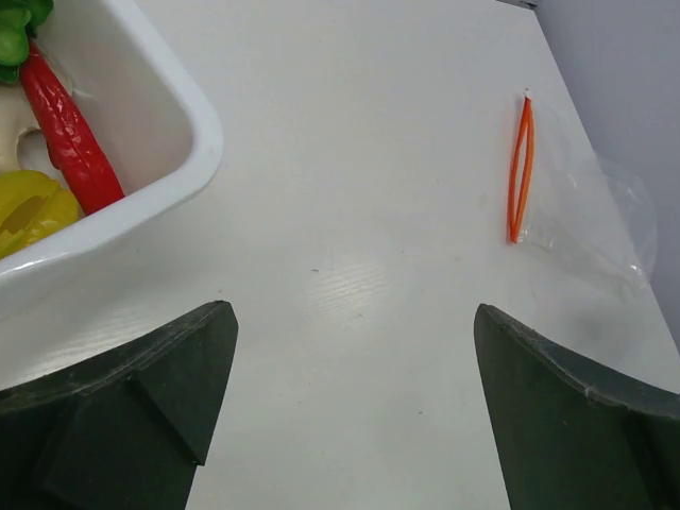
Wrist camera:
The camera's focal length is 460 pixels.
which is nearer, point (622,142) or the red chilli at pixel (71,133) The red chilli at pixel (71,133).
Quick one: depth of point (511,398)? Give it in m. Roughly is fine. 0.11 m.
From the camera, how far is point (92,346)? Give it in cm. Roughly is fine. 33 cm.
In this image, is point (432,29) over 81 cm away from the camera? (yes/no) No.
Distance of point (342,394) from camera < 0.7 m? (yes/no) Yes.
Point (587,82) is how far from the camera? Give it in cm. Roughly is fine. 79 cm.
